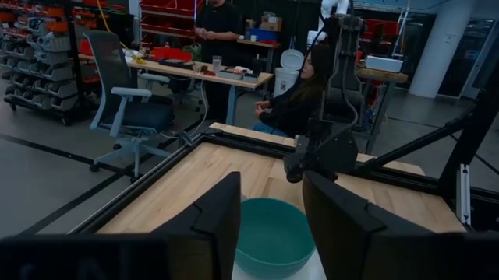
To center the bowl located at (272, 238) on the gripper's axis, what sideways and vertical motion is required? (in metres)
right: 0.03; down: 0.26
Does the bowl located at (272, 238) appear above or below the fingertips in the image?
below
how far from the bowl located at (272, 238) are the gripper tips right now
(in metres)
0.38
